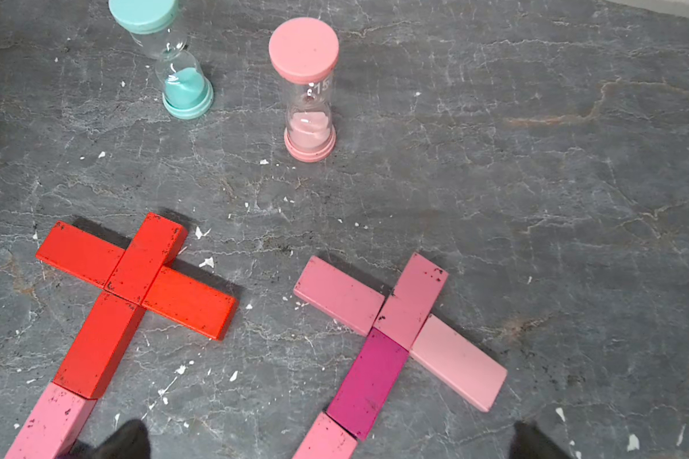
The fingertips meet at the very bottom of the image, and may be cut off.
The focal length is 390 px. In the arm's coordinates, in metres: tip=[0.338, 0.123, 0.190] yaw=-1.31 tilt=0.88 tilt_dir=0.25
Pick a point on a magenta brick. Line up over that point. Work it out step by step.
Magenta brick: pixel (368, 384)
Spot straight below the gripper: (332, 417)
Offset right in the image ≈ 0.023 m
Offset up in the image ≈ 0.019 m
Image right, in the arm's axes = (cos(yaw), sin(yaw)) = (cos(-1.31), sin(-1.31)) = (0.258, -0.966)
Image up, in the arm's axes = (-sin(yaw), cos(yaw)) = (0.966, 0.258)
Move = offset right * image right + offset up * image up = 0.023 * (0.258, -0.966) + 0.019 * (0.966, 0.258) = (0.024, -0.017) m
Goal = tip + move = (0.338, 0.123) + (0.024, -0.017) = (0.362, 0.106) m
Distance to move = sqrt(0.024^2 + (-0.017)^2) = 0.029 m
Lined up before moving (within 0.02 m)? 0.029 >= 0.02, so no
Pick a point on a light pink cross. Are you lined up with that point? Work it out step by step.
Light pink cross: pixel (400, 316)
Spot straight below the gripper: (332, 417)
Offset right in the image ≈ 0.045 m
Offset up in the image ≈ 0.058 m
Image right, in the arm's axes = (cos(yaw), sin(yaw)) = (cos(-1.31), sin(-1.31)) = (0.258, -0.966)
Image up, in the arm's axes = (-sin(yaw), cos(yaw)) = (0.966, 0.258)
Move = offset right * image right + offset up * image up = 0.045 * (0.258, -0.966) + 0.058 * (0.966, 0.258) = (0.068, -0.029) m
Goal = tip + move = (0.338, 0.123) + (0.068, -0.029) = (0.406, 0.094) m
Distance to move = sqrt(0.068^2 + (-0.029)^2) = 0.074 m
Lined up (within 0.02 m)? 0.074 >= 0.02, so no
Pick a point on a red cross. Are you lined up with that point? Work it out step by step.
Red cross: pixel (138, 280)
Spot straight below the gripper: (332, 417)
Offset right in the image ≈ -0.138 m
Offset up in the image ≈ 0.080 m
Image right, in the arm's axes = (cos(yaw), sin(yaw)) = (cos(-1.31), sin(-1.31)) = (0.258, -0.966)
Image up, in the arm's axes = (-sin(yaw), cos(yaw)) = (0.966, 0.258)
Move = offset right * image right + offset up * image up = -0.138 * (0.258, -0.966) + 0.080 * (0.966, 0.258) = (0.042, 0.154) m
Goal = tip + move = (0.338, 0.123) + (0.042, 0.154) = (0.380, 0.277) m
Distance to move = sqrt(0.042^2 + 0.154^2) = 0.160 m
Lined up (within 0.02 m)? 0.160 >= 0.02, so no
